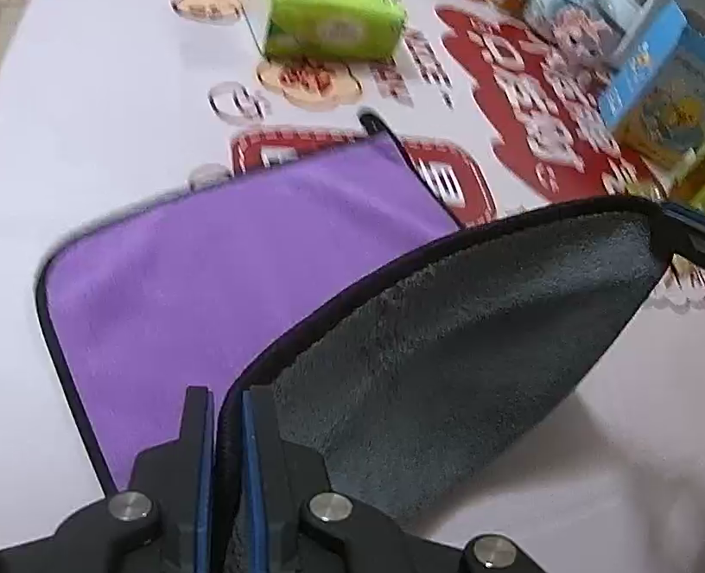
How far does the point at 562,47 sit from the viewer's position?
0.60m

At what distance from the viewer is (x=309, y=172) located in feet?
1.22

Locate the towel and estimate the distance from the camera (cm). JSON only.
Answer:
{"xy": [221, 255], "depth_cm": 31.5}

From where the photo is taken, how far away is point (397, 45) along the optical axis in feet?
1.55

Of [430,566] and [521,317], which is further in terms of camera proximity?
[521,317]

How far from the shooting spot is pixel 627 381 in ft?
1.27

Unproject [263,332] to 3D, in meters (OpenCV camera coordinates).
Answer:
(-0.050, 0.026, 0.299)

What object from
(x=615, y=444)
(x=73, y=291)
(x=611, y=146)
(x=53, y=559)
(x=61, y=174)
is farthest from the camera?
(x=611, y=146)

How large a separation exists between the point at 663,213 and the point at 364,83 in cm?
30.9

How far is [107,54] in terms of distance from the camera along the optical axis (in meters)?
0.38

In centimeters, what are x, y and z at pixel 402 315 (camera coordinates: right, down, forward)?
(1.6, 0.9, 17.1)

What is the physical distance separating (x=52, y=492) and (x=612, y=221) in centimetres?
30.0

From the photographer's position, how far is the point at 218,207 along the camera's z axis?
33.2cm

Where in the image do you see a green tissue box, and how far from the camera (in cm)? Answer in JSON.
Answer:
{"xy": [323, 4], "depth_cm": 40.8}

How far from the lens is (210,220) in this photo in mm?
325

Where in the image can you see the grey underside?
[461,341]

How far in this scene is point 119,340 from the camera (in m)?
0.27

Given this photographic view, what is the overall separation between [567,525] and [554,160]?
1.124ft

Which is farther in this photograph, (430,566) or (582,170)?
(582,170)

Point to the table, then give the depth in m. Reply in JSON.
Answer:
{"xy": [100, 47], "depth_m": 0.386}

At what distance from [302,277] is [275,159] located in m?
0.10
